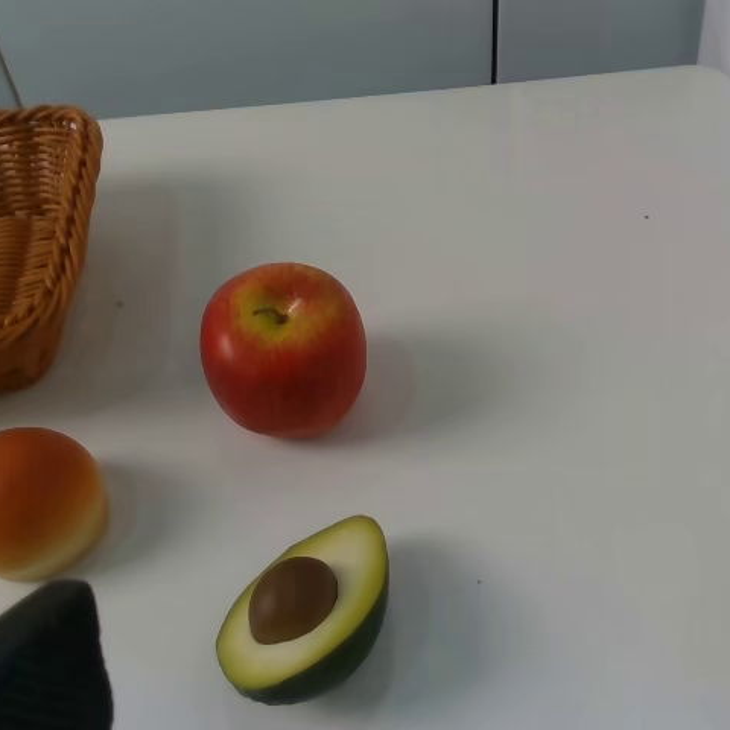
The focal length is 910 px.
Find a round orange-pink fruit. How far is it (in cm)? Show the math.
Pixel: (20, 504)
Edges: (25, 428), (25, 581)
Size in pixels = 581 - 428 = 153 px
Actual size ~ 6.7 cm
Distance = focal length * actual size / size in pixels = 910 * 6.7 / 153 = 39.8 cm
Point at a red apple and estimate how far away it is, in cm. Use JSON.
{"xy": [282, 347], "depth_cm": 41.5}
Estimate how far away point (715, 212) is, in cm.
57.2
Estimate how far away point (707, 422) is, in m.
0.465
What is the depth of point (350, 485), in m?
0.444
